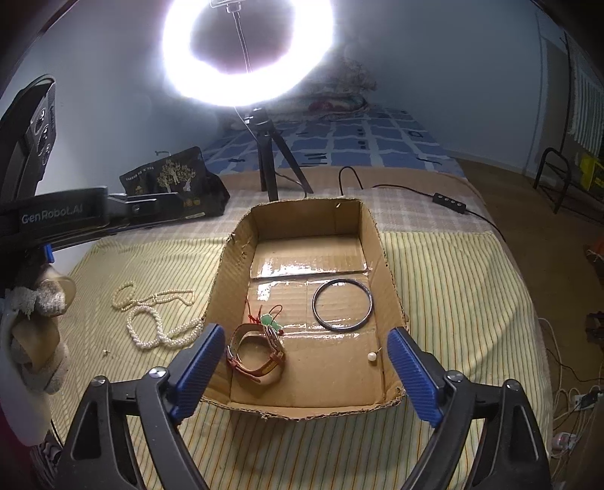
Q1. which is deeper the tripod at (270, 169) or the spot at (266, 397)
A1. tripod at (270, 169)

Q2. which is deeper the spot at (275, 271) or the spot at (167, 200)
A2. spot at (275, 271)

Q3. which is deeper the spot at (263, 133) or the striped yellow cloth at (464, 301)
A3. spot at (263, 133)

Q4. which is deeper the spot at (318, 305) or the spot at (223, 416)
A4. spot at (318, 305)

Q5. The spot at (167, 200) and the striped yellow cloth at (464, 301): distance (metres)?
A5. 0.321

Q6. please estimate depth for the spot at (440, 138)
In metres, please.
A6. 1.276

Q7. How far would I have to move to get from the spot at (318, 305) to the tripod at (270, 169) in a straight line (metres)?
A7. 0.244

